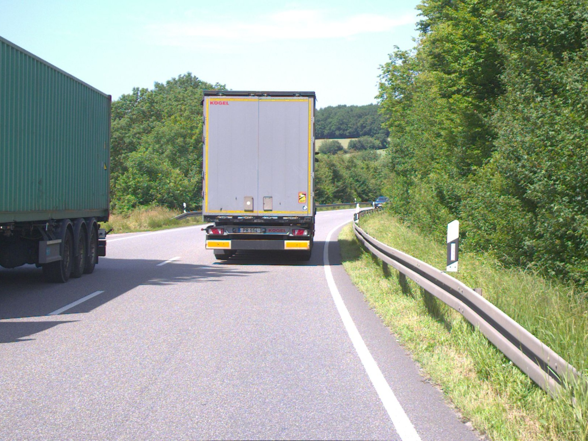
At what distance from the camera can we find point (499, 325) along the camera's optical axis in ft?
35.3

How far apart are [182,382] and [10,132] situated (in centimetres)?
777

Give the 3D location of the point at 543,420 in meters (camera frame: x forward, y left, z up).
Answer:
(8.41, -1.66, -1.33)

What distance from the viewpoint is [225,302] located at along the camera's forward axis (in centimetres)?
1863

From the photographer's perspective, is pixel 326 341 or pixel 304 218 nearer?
pixel 326 341

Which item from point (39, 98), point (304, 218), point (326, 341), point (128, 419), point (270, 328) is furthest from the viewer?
point (304, 218)

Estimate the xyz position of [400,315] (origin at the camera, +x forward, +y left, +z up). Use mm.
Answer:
(16072, -1361, -1201)

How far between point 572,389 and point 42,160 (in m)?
13.4

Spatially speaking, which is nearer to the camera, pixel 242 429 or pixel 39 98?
pixel 242 429

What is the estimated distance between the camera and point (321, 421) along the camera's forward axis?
28.7 feet

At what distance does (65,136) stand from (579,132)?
9.88 metres

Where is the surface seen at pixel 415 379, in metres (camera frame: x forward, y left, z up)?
(10.85, -1.04, -1.36)

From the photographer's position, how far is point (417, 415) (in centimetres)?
905

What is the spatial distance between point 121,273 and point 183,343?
11.7 meters

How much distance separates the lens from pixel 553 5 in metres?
18.5

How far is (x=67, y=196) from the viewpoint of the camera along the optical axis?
21279mm

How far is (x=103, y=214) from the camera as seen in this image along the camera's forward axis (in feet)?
82.5

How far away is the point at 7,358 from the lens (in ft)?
39.4

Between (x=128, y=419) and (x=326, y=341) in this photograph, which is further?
(x=326, y=341)

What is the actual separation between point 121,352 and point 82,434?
4497mm

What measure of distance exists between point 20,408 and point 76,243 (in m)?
13.0

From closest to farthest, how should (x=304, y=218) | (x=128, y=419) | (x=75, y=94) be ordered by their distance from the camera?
(x=128, y=419)
(x=75, y=94)
(x=304, y=218)

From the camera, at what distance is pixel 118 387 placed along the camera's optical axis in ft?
33.5
